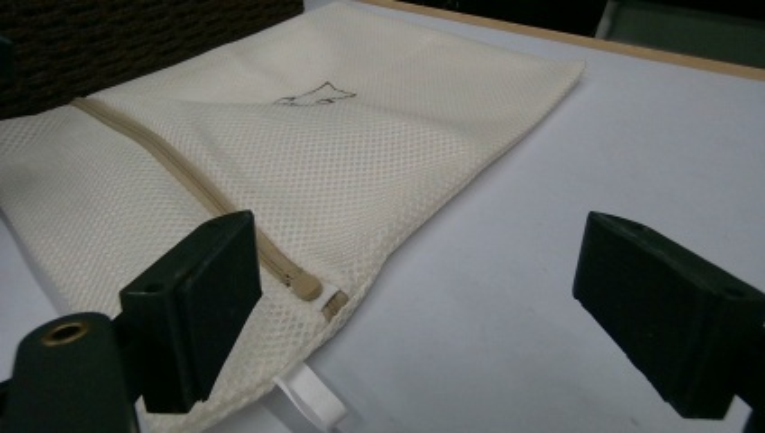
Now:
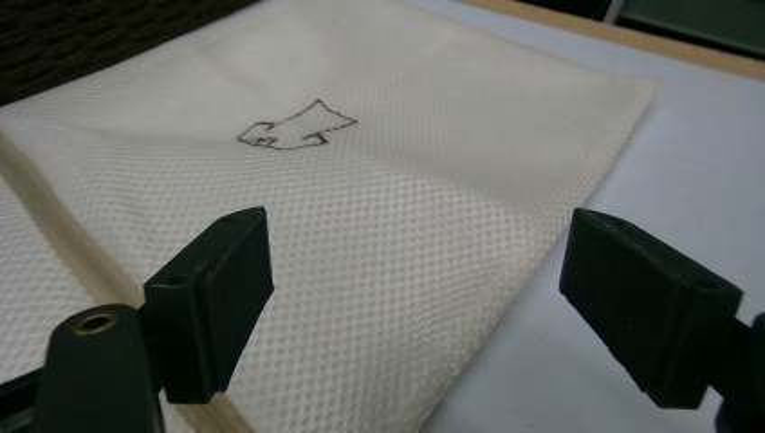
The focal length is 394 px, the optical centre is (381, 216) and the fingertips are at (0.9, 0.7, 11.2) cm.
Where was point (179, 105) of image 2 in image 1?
[224, 89]
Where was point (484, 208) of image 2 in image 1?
[448, 138]
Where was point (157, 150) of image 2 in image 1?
[214, 110]
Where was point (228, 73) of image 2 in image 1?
[259, 68]
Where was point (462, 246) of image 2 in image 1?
[432, 160]
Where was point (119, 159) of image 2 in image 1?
[193, 115]
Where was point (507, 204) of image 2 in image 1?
[465, 136]
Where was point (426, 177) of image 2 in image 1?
[408, 120]
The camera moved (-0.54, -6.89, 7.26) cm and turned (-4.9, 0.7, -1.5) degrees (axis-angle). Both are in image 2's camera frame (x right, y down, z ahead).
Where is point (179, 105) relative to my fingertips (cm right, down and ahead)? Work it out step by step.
Same point in image 1: (224, 89)
Lens distortion: small
Corrected for the turn = (224, 89) rotated by (4.9, -0.7, 1.5) degrees = (217, 46)
Shift in y = 46 - 105 = -59 px
Pixels from centre = 46 - 216 = -170 px
Depth = (focal length * move down - pixels from centre * move ahead) / shift = (394 * (-6.89) - (-170) * 7.26) / (-59) = (-2714.66 - (-1234.2)) / (-59) = -1480.46 / (-59) = 25.1 cm
Right of the camera = (x - centre x) * depth / focal length = (179 - 381) * 25.1 / 394 = -12.9 cm
Down from the camera = (y - centre y) * depth / focal length = (105 - 216) * 25.1 / 394 = -7.1 cm
From the fingertips = (right, down, depth) - fingertips = (-12.9, -7.1, 25.1) - (0.9, 0.7, 11.2) = (-13.8, -7.8, 13.9) cm
Would the fingertips close on that exact spot? no
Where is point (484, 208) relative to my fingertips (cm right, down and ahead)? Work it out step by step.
Same point in image 1: (448, 138)
Lens distortion: small
Corrected for the turn = (448, 138) rotated by (4.9, -0.7, 1.5) degrees = (447, 104)
Shift in y = 104 - 208 = -104 px
Pixels from centre = 104 - 216 = -112 px
Depth = (focal length * move down - pixels from centre * move ahead) / shift = (394 * (-6.89) - (-112) * 7.26) / (-104) = (-2714.66 - (-813.12)) / (-104) = -1901.54 / (-104) = 18.3 cm
Right of the camera = (x - centre x) * depth / focal length = (484 - 381) * 18.3 / 394 = 4.8 cm
Down from the camera = (y - centre y) * depth / focal length = (208 - 216) * 18.3 / 394 = -0.4 cm
From the fingertips = (right, down, depth) - fingertips = (4.8, -0.4, 18.3) - (0.9, 0.7, 11.2) = (3.9, -1.1, 7.1) cm
Would the fingertips close on that exact spot? no
